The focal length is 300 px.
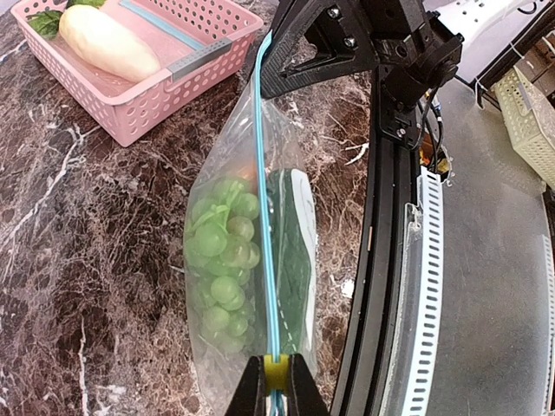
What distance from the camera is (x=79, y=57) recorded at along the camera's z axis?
29.7 centimetres

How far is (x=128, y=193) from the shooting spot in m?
0.27

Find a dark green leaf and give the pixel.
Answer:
(293, 260)

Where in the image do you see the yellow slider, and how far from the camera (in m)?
[276, 371], 0.085 m

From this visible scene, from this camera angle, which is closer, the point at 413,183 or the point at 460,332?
the point at 460,332

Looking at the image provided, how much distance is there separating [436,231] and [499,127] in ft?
1.33

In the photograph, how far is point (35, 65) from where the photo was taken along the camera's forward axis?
294 mm

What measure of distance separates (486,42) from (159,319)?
0.74 metres

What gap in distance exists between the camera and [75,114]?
0.929 ft

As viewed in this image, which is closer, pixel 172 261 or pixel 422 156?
pixel 172 261

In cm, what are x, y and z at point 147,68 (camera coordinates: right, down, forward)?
(-13.0, -15.0, 27.4)

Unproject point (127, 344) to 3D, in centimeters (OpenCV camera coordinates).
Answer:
(-12.3, 11.7, 21.8)

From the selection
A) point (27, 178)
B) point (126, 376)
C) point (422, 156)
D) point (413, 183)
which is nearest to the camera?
point (126, 376)

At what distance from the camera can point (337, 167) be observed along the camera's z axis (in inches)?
13.51

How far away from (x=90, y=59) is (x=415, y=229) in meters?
0.44

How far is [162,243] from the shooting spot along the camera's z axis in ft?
0.85

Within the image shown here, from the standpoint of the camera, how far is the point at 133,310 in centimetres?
23.0

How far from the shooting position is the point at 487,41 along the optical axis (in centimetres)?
43.9

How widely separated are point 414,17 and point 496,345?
42.3 cm
